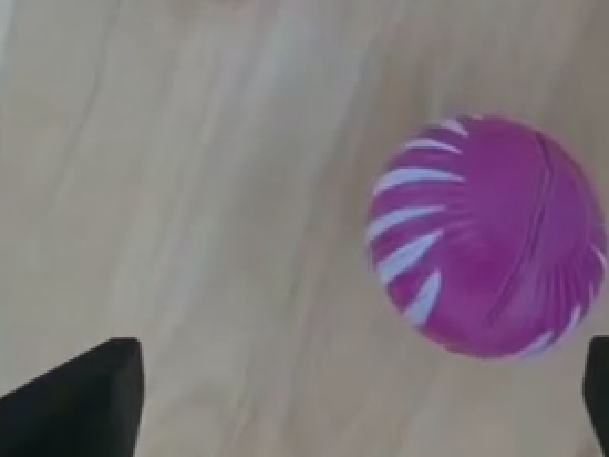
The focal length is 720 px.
- Would you be wrong to say the magenta striped ball is in neither the centre nor the left of the picture?
= no
- Is a rightward sweep from the image centre the one that risks meeting the magenta striped ball?
= yes
